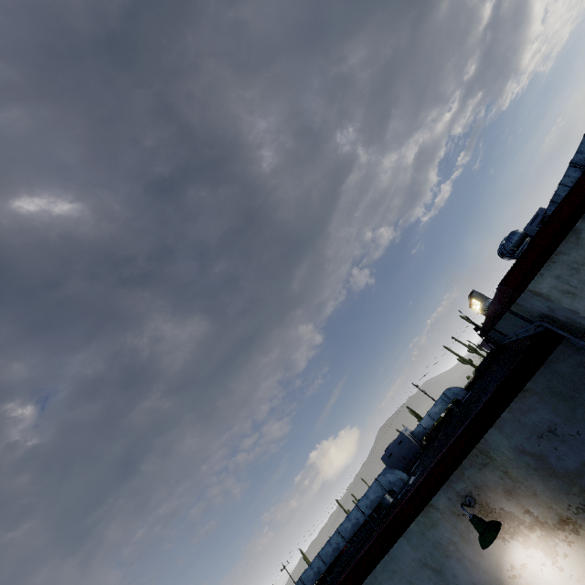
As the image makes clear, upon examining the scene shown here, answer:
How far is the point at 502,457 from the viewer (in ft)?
15.2

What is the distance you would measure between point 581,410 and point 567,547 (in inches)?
74.2

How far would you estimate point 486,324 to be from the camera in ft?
26.2

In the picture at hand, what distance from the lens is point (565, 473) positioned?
423 cm

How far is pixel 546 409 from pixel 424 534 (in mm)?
2869

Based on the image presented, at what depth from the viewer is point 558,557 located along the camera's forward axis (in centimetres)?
412

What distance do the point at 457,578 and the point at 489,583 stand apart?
1.44 feet

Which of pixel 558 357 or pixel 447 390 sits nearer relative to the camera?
pixel 558 357

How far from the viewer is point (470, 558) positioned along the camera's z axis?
460 cm

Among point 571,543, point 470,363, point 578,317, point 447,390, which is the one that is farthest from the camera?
point 470,363

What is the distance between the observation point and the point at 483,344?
57.3 feet

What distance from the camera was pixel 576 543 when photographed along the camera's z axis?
13.3ft

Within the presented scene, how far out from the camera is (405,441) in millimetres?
11172

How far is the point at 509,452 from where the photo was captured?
4.59 meters

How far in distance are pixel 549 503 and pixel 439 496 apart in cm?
149

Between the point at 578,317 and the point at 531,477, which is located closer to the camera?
the point at 578,317

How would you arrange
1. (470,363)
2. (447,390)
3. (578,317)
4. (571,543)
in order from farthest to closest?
1. (470,363)
2. (447,390)
3. (571,543)
4. (578,317)

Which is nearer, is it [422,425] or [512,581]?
[512,581]

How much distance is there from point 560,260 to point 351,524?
28.6 ft

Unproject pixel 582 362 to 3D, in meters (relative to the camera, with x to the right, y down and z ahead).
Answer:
(4.32, 1.04, 4.35)

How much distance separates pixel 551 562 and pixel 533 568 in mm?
260

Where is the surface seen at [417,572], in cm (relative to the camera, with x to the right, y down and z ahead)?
(210, 471, 492)

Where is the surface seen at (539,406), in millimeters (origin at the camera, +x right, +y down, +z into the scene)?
(3811, 1754, 4508)
